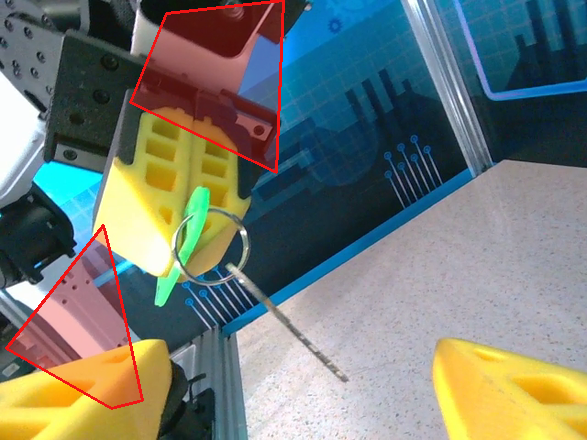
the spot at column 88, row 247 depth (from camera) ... 28.9 inches
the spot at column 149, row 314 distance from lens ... 31.3 inches
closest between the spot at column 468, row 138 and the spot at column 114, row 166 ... The spot at column 114, row 166
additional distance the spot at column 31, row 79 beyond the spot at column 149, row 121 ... 3.7 inches
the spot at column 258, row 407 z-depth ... 21.1 inches
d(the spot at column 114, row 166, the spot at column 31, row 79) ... 6.8 inches
